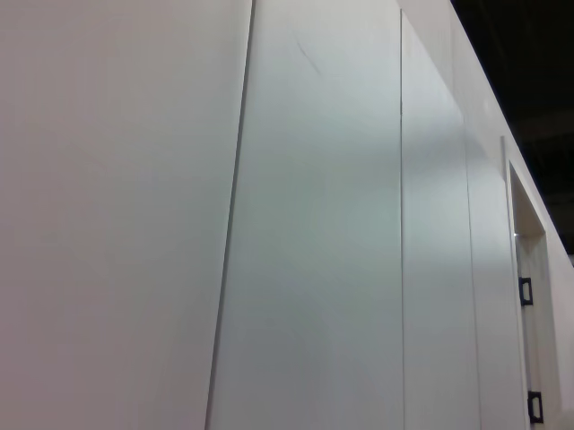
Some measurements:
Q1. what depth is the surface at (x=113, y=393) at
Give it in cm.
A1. About 32.9 centimeters.

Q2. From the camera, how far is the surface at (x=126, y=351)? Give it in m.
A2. It's about 0.340 meters away.

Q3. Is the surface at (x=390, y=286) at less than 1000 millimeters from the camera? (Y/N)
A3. Y

